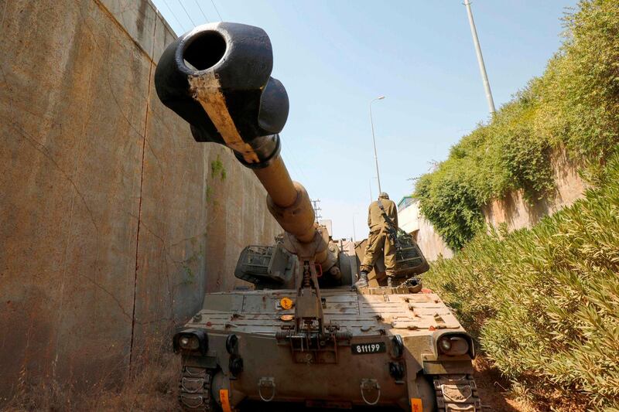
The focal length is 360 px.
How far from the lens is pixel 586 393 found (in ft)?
11.3

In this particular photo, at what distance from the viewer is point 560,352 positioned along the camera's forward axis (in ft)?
12.0

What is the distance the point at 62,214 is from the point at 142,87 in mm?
2529

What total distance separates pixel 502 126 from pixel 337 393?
10.6 m

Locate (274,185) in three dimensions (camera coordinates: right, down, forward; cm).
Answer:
(-25, -15, 252)

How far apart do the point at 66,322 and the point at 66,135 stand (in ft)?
6.77

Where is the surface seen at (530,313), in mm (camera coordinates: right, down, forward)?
(2552, 1242, 4168)

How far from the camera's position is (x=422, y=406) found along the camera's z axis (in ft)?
10.4

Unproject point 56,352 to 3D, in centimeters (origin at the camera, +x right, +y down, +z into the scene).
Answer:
(-264, 154, 378)

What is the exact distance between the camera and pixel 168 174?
248 inches

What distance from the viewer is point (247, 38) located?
1443mm

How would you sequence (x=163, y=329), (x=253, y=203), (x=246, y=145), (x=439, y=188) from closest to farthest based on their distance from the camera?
(x=246, y=145)
(x=163, y=329)
(x=253, y=203)
(x=439, y=188)

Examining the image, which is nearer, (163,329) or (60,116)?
(60,116)

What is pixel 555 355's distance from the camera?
11.9 feet

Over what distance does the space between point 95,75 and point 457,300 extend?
7274 mm

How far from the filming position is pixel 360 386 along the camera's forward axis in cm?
339

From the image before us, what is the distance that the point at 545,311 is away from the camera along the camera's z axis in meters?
3.92

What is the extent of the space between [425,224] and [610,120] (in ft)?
39.7

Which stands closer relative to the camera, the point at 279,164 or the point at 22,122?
the point at 279,164

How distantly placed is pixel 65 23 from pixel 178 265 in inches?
155

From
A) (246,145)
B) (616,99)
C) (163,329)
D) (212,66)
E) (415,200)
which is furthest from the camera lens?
(415,200)

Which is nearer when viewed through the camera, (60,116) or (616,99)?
(60,116)

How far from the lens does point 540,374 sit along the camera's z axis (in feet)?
12.8
